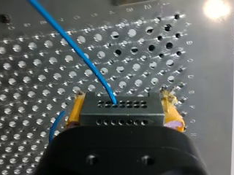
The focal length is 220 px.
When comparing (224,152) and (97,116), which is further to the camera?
(224,152)

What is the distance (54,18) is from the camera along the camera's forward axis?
0.279m

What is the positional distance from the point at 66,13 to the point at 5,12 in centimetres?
7.7

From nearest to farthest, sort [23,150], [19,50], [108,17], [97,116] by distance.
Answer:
[97,116] < [108,17] < [19,50] < [23,150]

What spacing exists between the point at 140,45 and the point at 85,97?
0.175 m

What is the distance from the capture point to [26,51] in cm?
29.6

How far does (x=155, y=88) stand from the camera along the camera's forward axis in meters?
0.295

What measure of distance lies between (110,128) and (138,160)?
0.020 meters

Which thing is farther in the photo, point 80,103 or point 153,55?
point 153,55

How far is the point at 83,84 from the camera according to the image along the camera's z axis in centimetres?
30.4

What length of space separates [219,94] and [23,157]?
308 millimetres

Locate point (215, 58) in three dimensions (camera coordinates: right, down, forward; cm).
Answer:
(12.4, -3.7, 27.4)

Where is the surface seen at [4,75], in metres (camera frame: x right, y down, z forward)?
(-0.156, -0.017, 0.310)

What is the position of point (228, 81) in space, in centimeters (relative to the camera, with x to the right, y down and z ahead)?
(14.4, -0.8, 28.2)

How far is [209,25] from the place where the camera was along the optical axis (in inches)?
10.37

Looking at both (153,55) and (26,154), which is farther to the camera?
(26,154)

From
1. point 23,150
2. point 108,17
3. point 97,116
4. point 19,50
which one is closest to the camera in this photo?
point 97,116

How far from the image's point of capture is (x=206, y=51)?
10.74 inches

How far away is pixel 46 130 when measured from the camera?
333mm

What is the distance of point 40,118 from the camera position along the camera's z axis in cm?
32.6

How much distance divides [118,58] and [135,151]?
8.66 inches

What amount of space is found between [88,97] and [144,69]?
0.583 feet

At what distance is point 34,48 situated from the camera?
294 millimetres
